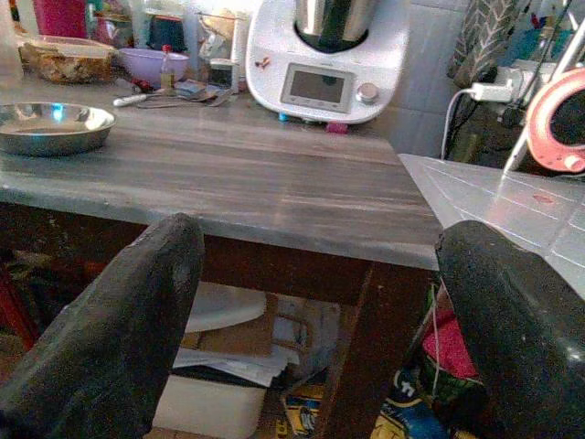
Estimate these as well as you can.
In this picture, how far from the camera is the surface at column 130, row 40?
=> 86.1 cm
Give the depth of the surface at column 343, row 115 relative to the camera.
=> 64.0 cm
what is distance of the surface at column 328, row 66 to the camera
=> 66.0 cm
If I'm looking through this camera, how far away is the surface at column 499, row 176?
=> 53.0 cm
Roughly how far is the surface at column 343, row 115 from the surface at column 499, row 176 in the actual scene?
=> 26.5 cm
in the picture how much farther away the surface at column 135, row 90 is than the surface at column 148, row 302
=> 64.4 cm
